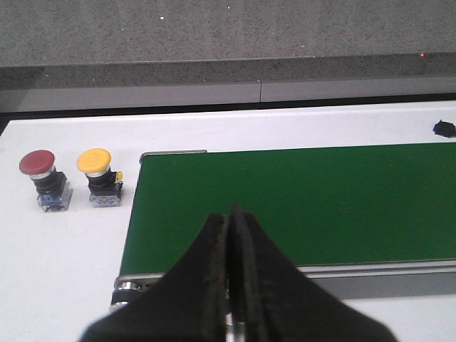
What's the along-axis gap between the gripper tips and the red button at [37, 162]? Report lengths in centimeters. 27.9 cm
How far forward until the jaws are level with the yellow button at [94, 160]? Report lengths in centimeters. 28.0 cm
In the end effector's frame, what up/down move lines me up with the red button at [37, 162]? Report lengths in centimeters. down by 7.5 cm
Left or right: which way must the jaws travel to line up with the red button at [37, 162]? left
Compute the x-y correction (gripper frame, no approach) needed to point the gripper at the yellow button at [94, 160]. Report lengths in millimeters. left by 149 mm; down by 74 mm
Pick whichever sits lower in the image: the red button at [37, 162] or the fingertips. the fingertips
